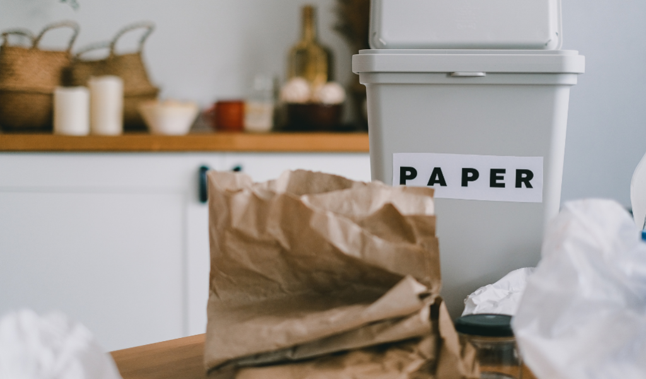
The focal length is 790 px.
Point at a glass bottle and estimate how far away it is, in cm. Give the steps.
Pixel: (308, 53)
Opposite edges: (306, 5), (312, 87)
Apparent span = sqrt((312 - 306)^2 + (87 - 5)^2) = 82 px
Real span ≈ 24.9 cm
Distance = focal length * real span / apparent span = 790 * 24.9 / 82 = 239.9 cm
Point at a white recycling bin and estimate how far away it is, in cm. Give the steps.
Pixel: (474, 148)
Opposite edges: (443, 50), (509, 270)
Apparent span = sqrt((509 - 443)^2 + (270 - 50)^2) = 230 px
Real span ≈ 26.5 cm
Distance = focal length * real span / apparent span = 790 * 26.5 / 230 = 91.0 cm
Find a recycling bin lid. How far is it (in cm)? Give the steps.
Pixel: (470, 60)
Opposite edges: (352, 60), (585, 62)
Apparent span = sqrt((585 - 352)^2 + (62 - 60)^2) = 233 px
Real span ≈ 26.4 cm
Distance = focal length * real span / apparent span = 790 * 26.4 / 233 = 89.5 cm
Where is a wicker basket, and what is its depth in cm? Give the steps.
Pixel: (123, 70)
Opposite edges: (99, 43), (144, 130)
Apparent span = sqrt((144 - 99)^2 + (130 - 43)^2) = 98 px
Real span ≈ 27.4 cm
Distance = focal length * real span / apparent span = 790 * 27.4 / 98 = 220.9 cm
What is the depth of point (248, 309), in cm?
73.9
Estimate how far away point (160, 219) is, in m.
2.002
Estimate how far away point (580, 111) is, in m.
1.343
